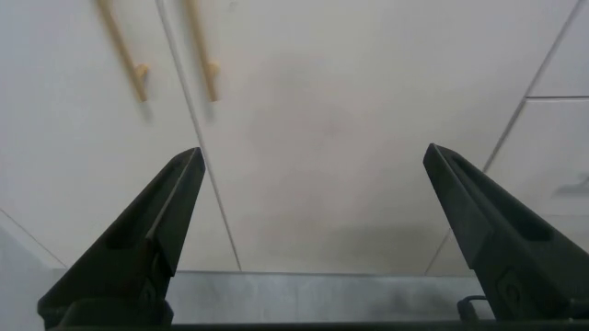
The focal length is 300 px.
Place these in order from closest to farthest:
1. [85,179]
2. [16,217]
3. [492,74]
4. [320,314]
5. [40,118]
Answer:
[492,74]
[40,118]
[85,179]
[16,217]
[320,314]

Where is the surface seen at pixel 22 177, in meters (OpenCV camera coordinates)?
(-0.434, 0.016, 0.478)

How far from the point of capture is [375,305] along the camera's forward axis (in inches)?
29.16

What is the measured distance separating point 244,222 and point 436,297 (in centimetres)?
54.1

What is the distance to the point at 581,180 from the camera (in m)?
0.430

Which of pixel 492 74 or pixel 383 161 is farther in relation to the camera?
pixel 383 161

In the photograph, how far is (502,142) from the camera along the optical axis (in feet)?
1.271

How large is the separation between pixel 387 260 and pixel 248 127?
1.388 ft

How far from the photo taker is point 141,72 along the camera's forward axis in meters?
0.333

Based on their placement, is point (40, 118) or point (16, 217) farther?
point (16, 217)

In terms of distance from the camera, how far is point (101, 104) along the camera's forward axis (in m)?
0.368

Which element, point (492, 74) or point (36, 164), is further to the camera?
point (36, 164)

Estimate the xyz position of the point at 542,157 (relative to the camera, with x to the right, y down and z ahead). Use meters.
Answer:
(0.339, -0.014, 0.402)

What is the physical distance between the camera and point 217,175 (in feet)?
1.479

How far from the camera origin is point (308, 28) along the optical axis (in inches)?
11.54

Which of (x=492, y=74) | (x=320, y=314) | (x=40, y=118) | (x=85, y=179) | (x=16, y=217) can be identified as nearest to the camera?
(x=492, y=74)

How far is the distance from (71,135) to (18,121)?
0.064 m

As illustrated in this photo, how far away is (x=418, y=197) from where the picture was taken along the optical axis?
1.540ft

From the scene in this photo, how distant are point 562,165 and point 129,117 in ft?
1.929

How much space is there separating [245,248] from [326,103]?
37.6 centimetres

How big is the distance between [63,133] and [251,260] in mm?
408

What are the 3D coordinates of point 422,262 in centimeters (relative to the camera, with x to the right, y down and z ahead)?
(27.0, 19.6, 61.7)

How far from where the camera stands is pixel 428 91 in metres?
0.338
